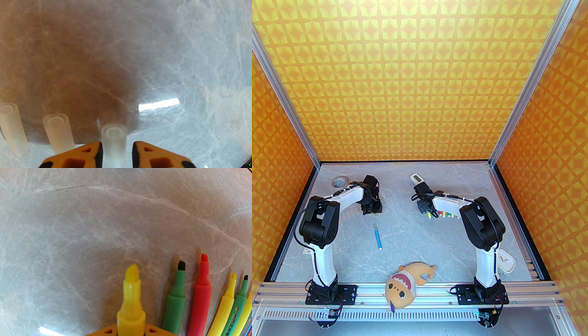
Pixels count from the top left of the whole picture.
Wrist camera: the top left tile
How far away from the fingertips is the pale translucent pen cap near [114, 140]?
0.006 m

